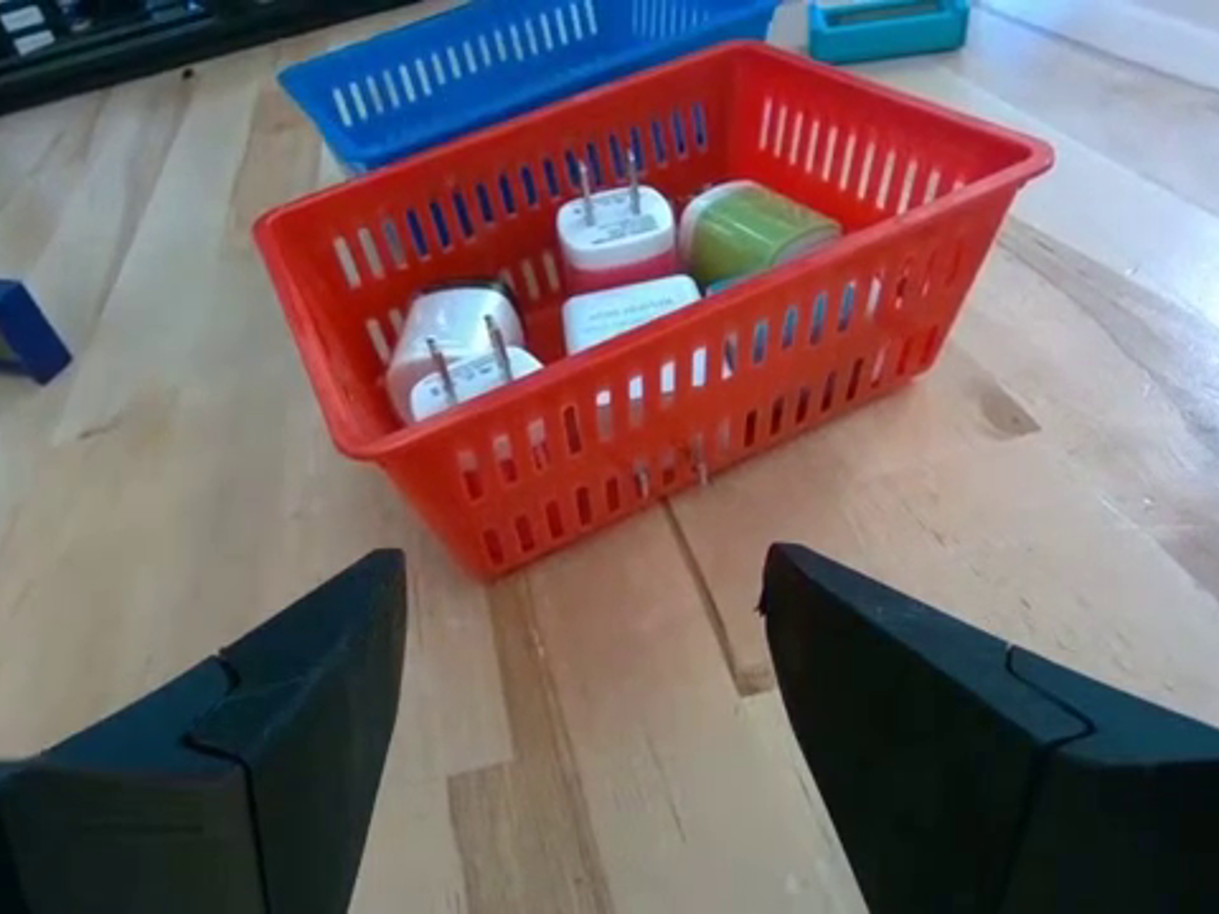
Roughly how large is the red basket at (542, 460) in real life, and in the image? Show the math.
Real size ≈ 15.2 cm
Edges: (326, 414), (1037, 142)
Size in pixels = √((1037 − 326)² + (414 − 142)²) = 761 px
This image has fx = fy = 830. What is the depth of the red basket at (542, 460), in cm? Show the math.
Distance from the camera = focal length × real size / size in pixels = 830 × 15.2 / 761 = 16.6 cm
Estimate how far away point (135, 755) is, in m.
0.057
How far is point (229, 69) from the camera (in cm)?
55.1
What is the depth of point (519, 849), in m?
0.144
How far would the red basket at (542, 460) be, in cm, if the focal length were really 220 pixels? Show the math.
Distance from the camera = focal length × real size / size in pixels = 220 × 15.2 / 761 = 4.4 cm
